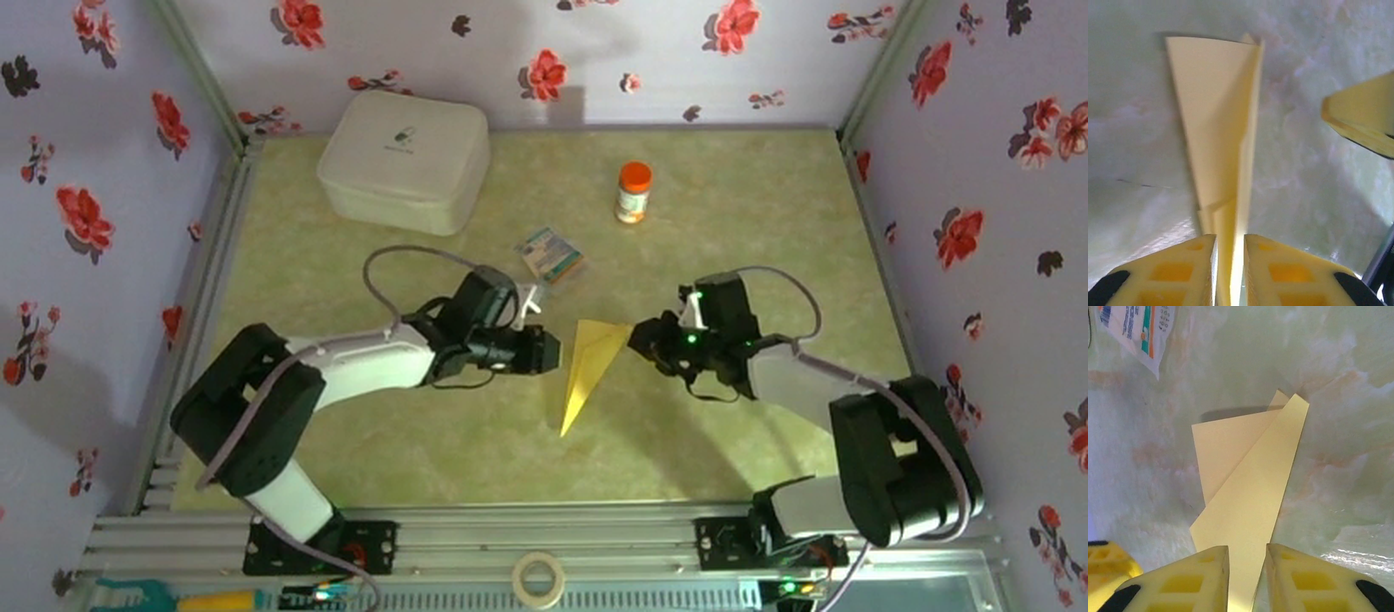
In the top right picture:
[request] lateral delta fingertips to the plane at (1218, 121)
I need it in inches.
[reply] 0.3 inches to the left
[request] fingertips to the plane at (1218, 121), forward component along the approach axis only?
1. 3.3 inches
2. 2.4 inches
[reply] 1
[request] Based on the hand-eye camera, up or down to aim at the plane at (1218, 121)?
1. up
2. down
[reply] 1
